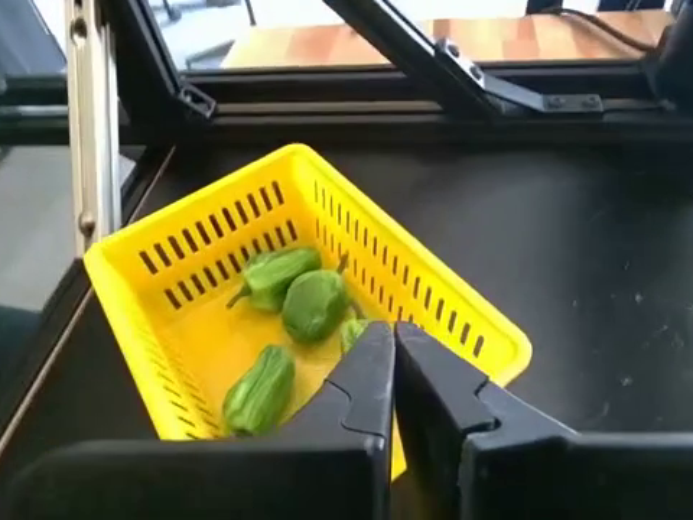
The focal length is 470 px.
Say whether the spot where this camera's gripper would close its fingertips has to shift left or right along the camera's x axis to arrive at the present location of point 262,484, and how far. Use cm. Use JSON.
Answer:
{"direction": "left", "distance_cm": 1.9}

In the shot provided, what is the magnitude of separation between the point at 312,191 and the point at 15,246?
172.2 cm

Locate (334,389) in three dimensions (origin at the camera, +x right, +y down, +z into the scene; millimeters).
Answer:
(-2, 20, 71)

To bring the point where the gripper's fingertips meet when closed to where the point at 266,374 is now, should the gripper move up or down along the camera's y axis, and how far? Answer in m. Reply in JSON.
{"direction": "down", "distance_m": 0.027}

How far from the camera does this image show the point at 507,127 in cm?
29.0

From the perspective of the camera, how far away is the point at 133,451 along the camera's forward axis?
1.35 inches

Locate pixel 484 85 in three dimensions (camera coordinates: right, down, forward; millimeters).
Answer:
(82, -104, 278)

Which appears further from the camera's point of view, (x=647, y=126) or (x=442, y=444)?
(x=647, y=126)

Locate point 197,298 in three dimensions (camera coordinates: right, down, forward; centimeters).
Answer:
(-7.5, 1.9, 23.5)

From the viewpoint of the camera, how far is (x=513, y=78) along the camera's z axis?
312mm

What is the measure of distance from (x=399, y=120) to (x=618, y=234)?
14.4 centimetres

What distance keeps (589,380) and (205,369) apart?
16.9 centimetres

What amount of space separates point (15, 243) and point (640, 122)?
1.827 meters

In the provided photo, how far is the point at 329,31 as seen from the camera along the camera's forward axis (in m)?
0.388

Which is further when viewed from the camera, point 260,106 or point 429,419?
point 260,106

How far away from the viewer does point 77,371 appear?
0.750 feet

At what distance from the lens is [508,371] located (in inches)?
5.78

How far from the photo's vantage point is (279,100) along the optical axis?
1.111 ft

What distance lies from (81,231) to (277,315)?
14.5 centimetres

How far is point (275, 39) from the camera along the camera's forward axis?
0.402 metres

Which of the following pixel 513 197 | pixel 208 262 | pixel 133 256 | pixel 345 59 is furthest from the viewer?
pixel 345 59

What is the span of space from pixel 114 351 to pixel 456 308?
0.562 feet

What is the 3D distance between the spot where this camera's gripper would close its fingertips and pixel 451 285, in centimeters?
6.2

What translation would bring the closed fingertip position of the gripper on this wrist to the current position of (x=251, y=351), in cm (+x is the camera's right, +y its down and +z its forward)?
(-5.7, 2.4, 11.1)

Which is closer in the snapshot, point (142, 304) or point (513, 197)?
point (142, 304)

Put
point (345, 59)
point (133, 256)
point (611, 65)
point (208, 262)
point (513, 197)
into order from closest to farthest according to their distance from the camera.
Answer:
point (133, 256) → point (208, 262) → point (513, 197) → point (611, 65) → point (345, 59)

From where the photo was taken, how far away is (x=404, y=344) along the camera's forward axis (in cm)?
9.0
